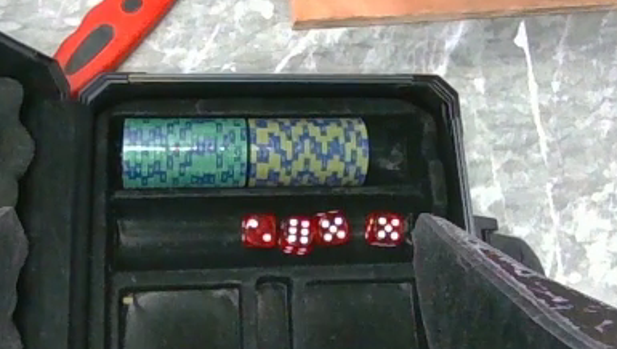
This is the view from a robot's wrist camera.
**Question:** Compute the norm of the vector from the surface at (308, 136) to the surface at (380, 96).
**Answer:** Estimated: 5.4 cm.

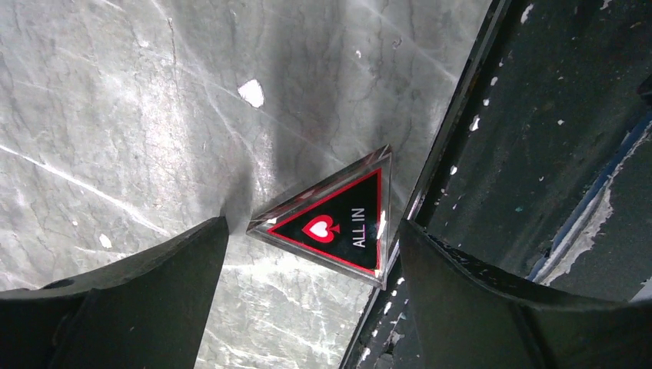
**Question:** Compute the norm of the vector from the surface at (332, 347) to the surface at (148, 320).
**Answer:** Estimated: 13.7 cm.

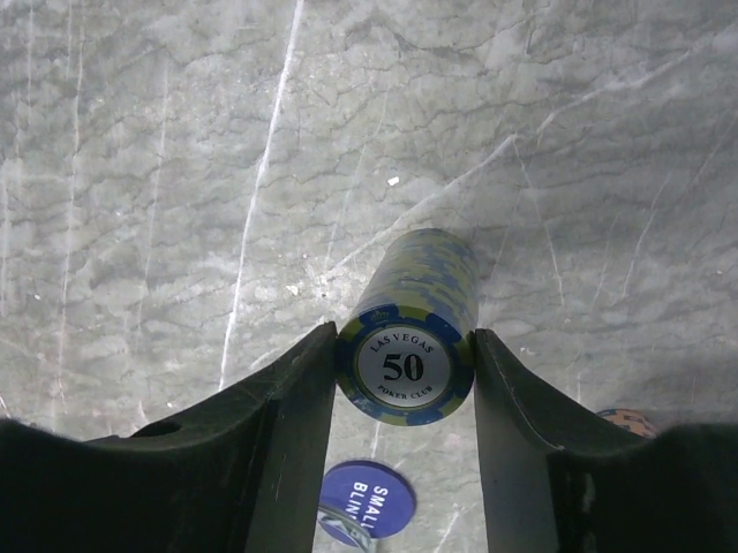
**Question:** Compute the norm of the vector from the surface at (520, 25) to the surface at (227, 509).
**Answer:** Estimated: 16.0 cm.

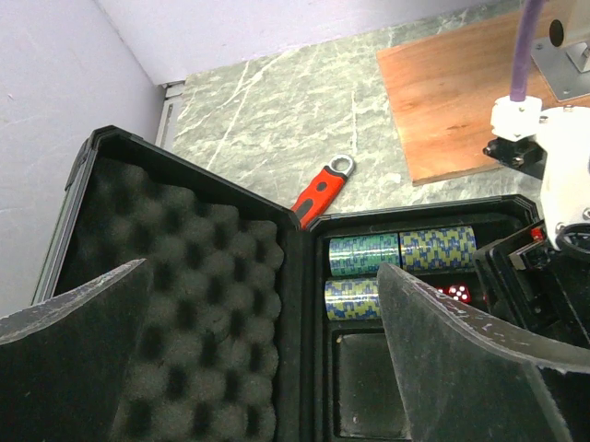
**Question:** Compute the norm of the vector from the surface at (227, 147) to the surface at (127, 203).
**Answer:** Estimated: 28.8 cm.

